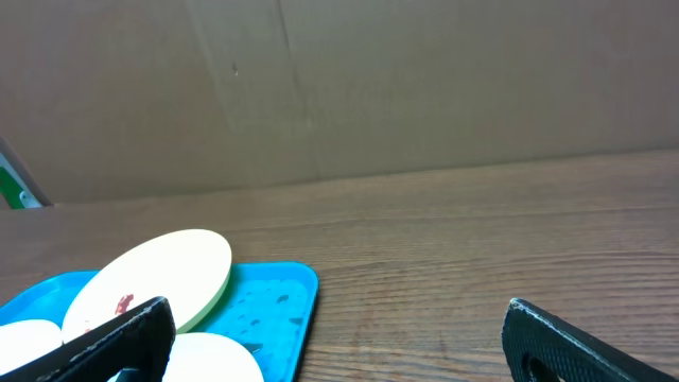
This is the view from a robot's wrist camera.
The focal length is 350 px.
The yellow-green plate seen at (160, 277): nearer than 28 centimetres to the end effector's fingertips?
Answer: Nope
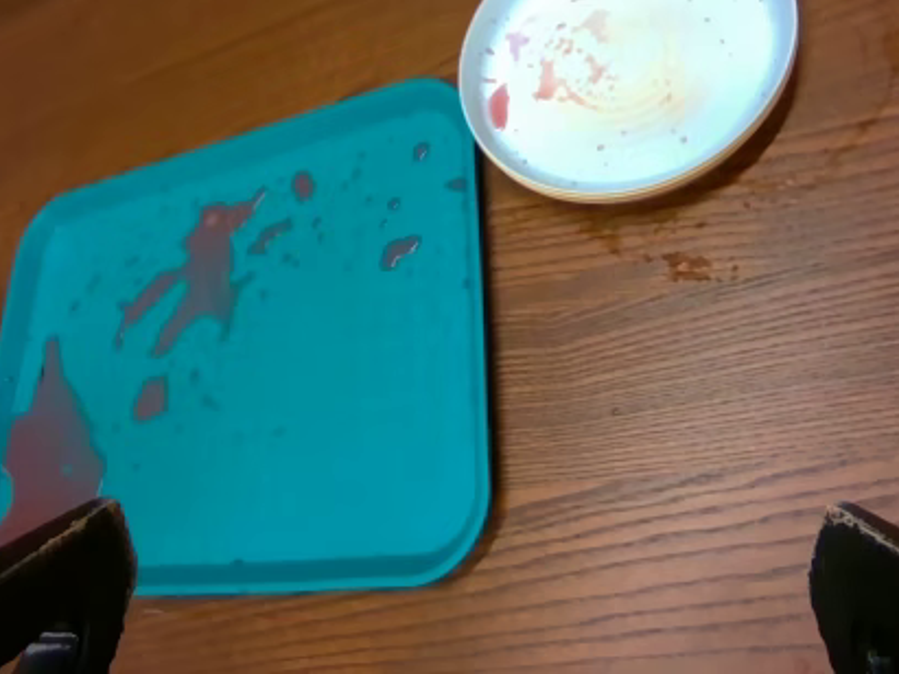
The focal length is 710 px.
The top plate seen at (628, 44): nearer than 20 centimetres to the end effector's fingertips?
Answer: Nope
